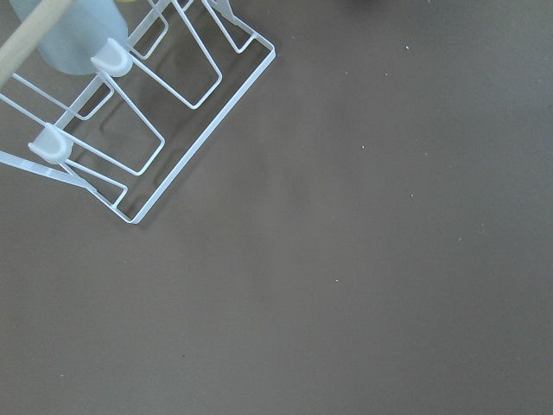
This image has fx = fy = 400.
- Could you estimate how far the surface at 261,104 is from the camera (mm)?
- about 410 mm
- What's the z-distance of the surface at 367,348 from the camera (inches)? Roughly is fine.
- about 15 in
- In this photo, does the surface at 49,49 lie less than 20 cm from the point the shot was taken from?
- no
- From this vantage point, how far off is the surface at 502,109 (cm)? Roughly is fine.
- about 39 cm
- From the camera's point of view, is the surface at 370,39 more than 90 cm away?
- no
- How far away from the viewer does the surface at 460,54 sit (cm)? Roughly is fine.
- about 40 cm
